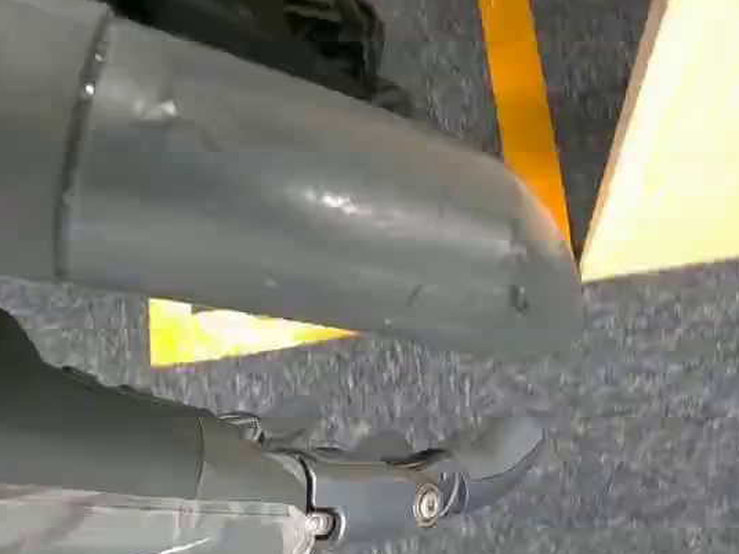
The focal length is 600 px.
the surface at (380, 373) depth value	680 mm.
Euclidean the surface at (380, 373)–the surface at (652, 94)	451 mm.
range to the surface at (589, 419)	617 mm.
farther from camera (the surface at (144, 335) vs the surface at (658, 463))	The surface at (144, 335).
